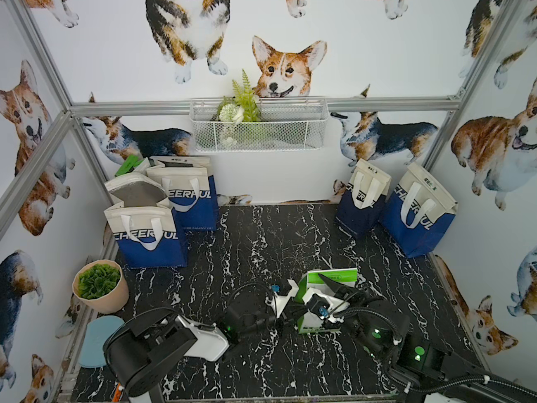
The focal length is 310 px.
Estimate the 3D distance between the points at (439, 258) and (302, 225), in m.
0.502
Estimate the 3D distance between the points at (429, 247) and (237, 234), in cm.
67.3
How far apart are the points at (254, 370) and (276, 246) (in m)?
0.432
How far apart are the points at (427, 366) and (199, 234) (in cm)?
82.2
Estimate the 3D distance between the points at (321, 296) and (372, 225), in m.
0.617
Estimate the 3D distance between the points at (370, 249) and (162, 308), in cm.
81.8
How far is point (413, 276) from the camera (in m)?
1.025
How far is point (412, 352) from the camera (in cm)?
55.1
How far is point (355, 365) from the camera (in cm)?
84.9
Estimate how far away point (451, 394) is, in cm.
52.4
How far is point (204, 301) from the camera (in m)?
0.976
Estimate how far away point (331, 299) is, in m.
0.606
